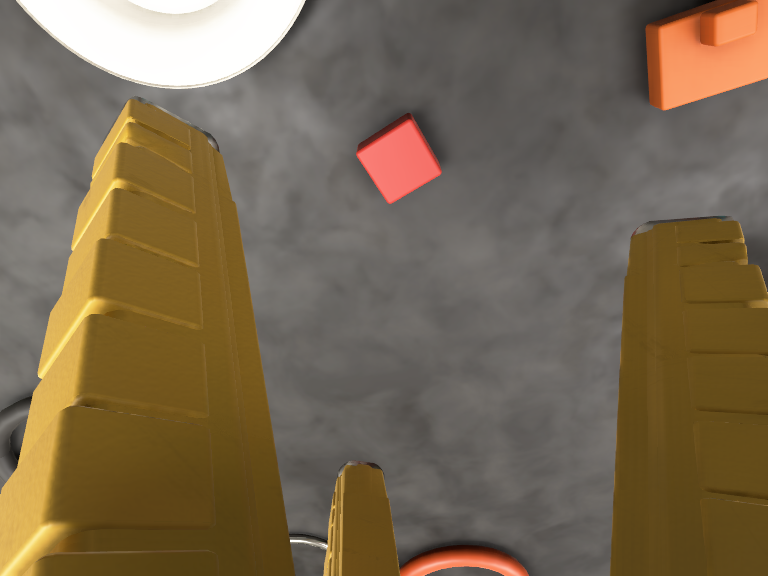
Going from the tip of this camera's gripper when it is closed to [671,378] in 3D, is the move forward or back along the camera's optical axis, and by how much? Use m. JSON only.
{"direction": "back", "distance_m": 0.057}

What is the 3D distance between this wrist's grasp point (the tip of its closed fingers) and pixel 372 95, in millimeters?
163

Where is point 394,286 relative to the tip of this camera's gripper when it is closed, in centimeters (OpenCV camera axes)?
(0.2, -0.7, 18.2)

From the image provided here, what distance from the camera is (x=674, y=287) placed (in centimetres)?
9.6

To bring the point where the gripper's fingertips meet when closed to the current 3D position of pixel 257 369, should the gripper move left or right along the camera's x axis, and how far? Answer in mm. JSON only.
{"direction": "left", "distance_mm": 23}

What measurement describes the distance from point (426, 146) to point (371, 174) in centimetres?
3.2

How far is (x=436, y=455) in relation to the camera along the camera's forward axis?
0.399m

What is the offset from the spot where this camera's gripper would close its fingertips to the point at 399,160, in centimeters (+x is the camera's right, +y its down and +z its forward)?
(0.3, -7.3, 12.2)

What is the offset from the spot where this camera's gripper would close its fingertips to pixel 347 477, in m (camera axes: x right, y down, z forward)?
(-0.016, 0.052, 0.017)

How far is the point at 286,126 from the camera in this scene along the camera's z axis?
0.876 feet

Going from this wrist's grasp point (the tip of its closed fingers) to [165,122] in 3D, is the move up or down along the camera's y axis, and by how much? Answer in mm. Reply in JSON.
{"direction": "up", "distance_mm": 39}

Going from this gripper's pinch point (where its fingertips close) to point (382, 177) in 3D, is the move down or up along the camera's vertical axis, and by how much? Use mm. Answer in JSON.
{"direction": "up", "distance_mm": 65}

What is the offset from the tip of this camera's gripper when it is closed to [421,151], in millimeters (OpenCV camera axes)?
(14, -77, 120)

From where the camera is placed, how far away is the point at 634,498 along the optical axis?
6.6 cm

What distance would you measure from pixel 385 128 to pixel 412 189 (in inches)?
1.37

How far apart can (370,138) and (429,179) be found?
0.038 metres

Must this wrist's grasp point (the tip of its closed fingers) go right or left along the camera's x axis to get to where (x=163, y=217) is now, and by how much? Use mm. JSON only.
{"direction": "left", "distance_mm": 39}

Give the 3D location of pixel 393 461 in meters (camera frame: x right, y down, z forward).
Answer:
(0.008, 0.142, 0.403)

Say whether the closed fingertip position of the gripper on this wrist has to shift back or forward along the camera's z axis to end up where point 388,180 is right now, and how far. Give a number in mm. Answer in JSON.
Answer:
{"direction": "forward", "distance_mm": 128}

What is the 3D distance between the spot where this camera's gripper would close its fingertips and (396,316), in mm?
195
